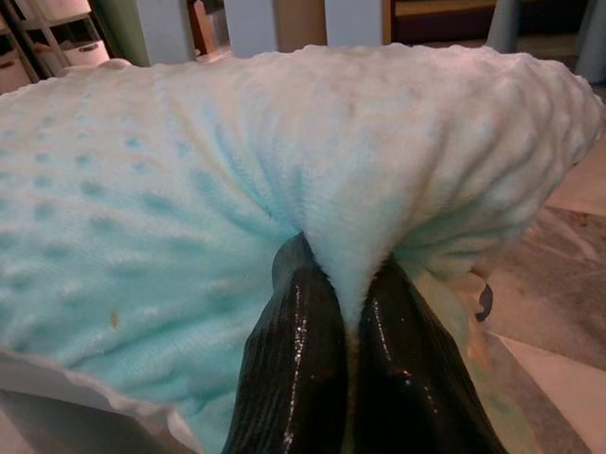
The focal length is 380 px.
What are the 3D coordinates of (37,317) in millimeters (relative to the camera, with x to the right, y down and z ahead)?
(-77, 27, 111)

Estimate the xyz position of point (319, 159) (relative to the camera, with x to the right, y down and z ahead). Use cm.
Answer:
(0.4, -1.5, 8.7)

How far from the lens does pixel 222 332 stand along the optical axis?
102 millimetres

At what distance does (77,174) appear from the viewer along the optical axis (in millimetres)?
127

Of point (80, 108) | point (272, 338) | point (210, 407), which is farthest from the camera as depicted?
point (80, 108)

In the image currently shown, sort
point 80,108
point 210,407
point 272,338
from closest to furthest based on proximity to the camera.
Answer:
point 272,338, point 210,407, point 80,108

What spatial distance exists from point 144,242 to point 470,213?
93mm

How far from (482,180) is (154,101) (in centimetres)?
12.2

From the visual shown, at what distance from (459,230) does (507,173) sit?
2.1 centimetres

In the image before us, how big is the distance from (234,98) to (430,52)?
8.6 cm

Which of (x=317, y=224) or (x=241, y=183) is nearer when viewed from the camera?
(x=317, y=224)

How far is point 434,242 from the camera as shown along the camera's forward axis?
11.1 centimetres

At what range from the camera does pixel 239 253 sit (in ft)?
0.353

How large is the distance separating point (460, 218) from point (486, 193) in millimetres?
10

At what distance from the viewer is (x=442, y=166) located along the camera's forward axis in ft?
0.299

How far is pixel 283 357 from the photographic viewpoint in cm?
6.1

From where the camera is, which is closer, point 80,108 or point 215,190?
point 215,190

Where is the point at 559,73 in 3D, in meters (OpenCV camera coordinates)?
(0.100, -0.059, 0.150)

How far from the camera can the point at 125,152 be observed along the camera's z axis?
0.130 meters

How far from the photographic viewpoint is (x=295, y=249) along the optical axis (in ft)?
0.258

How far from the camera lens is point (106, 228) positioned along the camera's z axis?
0.112 meters

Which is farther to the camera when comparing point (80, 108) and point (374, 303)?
point (80, 108)

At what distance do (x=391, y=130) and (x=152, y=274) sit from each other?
0.244 ft
